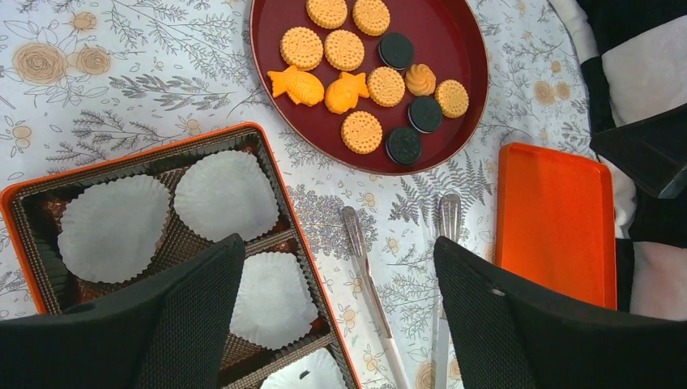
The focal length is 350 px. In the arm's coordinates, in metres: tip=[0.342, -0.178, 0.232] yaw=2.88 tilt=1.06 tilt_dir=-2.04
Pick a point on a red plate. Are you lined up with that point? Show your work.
Red plate: at (437, 23)
Spot straight below the gripper: (270, 248)
Gap right in the picture ≈ 0.211 m
Gap up in the picture ≈ 0.298 m
Picture right, in the arm's axes = (cos(yaw), sin(yaw)) = (cos(2.88), sin(2.88)) = (-0.966, 0.259)
Picture up, in the arm's axes = (-sin(yaw), cos(yaw)) = (-0.259, -0.966)
Move = gap right × picture right + gap up × picture up = 0.211 × (-0.966, 0.259) + 0.298 × (-0.259, -0.966) = (-0.281, -0.233) m
New position = tip + move = (0.342, -0.178) + (-0.281, -0.233) = (0.061, -0.411) m
Length of the move = √((-0.281)² + (-0.233)²) = 0.365 m
Lined up (within 0.02 m)? 0.365 ≥ 0.02, so no
